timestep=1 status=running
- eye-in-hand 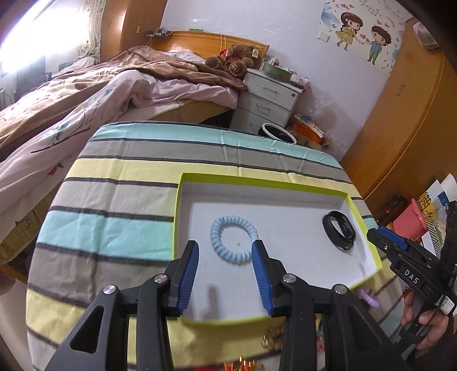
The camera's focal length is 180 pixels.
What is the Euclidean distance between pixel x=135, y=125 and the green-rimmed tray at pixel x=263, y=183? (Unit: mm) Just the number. 259
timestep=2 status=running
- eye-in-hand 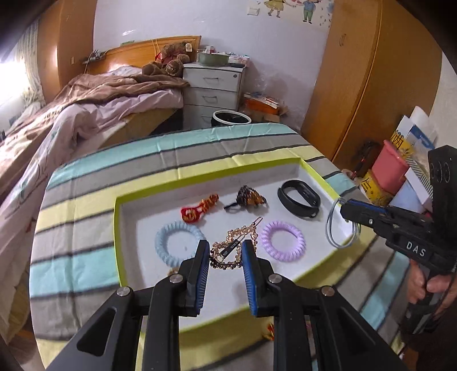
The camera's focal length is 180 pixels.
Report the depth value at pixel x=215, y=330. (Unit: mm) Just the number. 126
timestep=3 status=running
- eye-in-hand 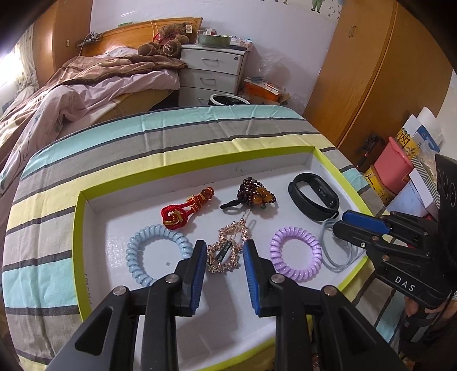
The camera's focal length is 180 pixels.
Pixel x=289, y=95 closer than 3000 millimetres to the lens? Yes
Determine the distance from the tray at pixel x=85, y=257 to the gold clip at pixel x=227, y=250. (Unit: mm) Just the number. 115
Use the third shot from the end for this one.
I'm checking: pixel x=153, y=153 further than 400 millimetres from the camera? No
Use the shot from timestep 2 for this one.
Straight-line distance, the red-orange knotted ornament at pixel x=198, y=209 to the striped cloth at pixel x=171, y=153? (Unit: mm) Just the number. 135
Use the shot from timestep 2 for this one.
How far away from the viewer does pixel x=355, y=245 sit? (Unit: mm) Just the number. 202
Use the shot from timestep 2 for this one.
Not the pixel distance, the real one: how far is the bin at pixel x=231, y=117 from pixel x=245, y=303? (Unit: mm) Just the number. 1145
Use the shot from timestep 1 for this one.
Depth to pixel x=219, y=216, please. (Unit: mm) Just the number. 202
